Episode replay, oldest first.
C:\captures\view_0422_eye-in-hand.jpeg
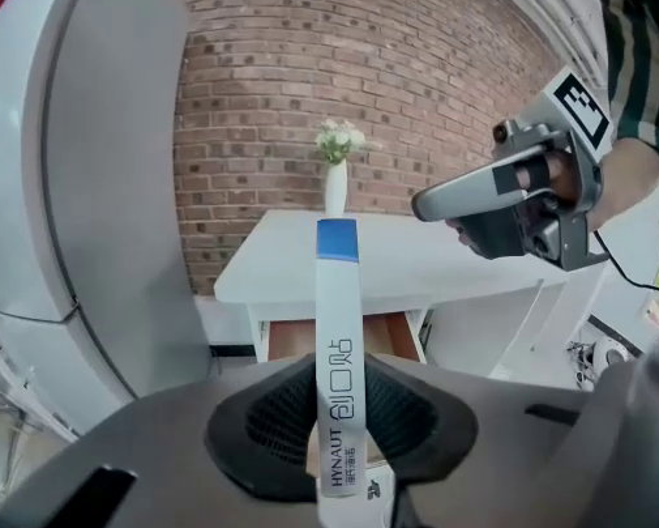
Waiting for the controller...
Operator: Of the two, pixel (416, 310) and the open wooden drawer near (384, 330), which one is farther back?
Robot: Farther: the open wooden drawer near (384, 330)
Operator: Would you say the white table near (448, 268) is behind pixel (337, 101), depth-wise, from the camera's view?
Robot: no
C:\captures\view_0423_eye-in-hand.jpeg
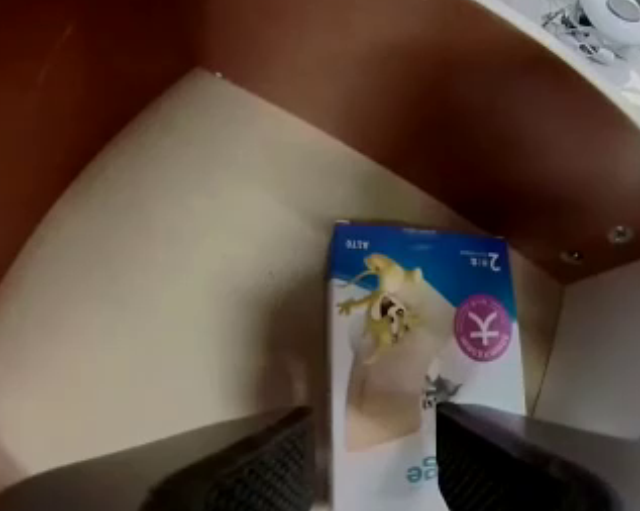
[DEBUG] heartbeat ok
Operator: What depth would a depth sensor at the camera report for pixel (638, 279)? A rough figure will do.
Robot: Looks like 10 cm.
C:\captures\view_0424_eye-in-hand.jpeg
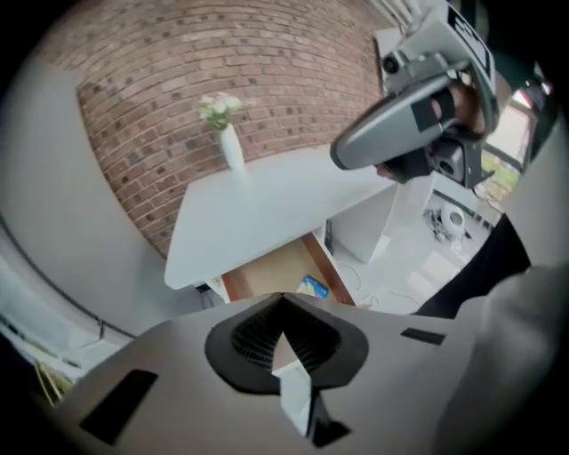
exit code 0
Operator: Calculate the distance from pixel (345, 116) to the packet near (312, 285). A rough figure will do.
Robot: Close to 121 cm.
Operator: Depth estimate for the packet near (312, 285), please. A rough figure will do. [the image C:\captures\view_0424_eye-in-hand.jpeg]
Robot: Estimated at 40 cm.
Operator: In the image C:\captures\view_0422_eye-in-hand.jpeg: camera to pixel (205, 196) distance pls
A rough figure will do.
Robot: Estimated at 69 cm.
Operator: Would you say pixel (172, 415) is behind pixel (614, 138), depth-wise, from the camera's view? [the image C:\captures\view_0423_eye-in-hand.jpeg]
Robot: yes
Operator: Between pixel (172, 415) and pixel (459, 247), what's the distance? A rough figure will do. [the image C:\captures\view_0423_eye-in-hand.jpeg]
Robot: That's roughly 14 cm.
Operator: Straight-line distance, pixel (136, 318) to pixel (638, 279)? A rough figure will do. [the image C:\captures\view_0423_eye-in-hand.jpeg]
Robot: approx 24 cm
